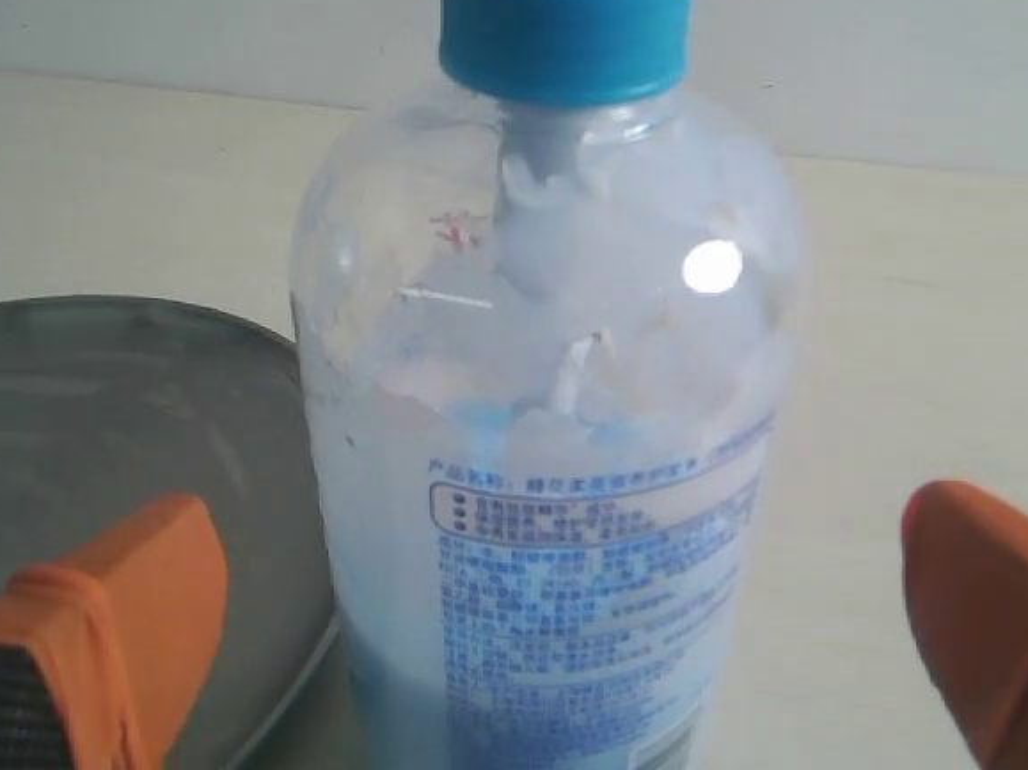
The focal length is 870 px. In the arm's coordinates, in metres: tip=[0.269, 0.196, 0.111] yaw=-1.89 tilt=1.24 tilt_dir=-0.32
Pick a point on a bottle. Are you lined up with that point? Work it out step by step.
Bottle: pixel (545, 256)
Going straight down, the gripper lands at: (555, 662)
Gap right in the image ≈ -0.004 m
Gap up in the image ≈ 0.024 m
Image right, in the arm's axes = (cos(yaw), sin(yaw)) = (cos(-1.89), sin(-1.89)) = (-0.314, -0.949)
Image up, in the arm's axes = (-sin(yaw), cos(yaw)) = (0.949, -0.314)
Move = gap right * image right + gap up * image up = -0.004 * (-0.314, -0.949) + 0.024 * (0.949, -0.314) = (0.024, -0.004) m
Target = tip + move = (0.269, 0.196) + (0.024, -0.004) = (0.293, 0.192) m
Length of the move = sqrt(0.024^2 + (-0.004)^2) = 0.024 m
Lined up (within 0.02 m)? 0.024 >= 0.02, so no
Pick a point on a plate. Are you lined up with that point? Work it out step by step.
Plate: pixel (126, 401)
Going straight down, the gripper lands at: (555, 662)
Gap right in the image ≈ -0.157 m
Gap up in the image ≈ 0.164 m
Image right, in the arm's axes = (cos(yaw), sin(yaw)) = (cos(-1.89), sin(-1.89)) = (-0.314, -0.949)
Image up, in the arm's axes = (-sin(yaw), cos(yaw)) = (0.949, -0.314)
Move = gap right * image right + gap up * image up = -0.157 * (-0.314, -0.949) + 0.164 * (0.949, -0.314) = (0.205, 0.097) m
Target = tip + move = (0.269, 0.196) + (0.205, 0.097) = (0.474, 0.293) m
Length of the move = sqrt(0.205^2 + 0.097^2) = 0.227 m
Lined up (within 0.02 m)? 0.227 >= 0.02, so no
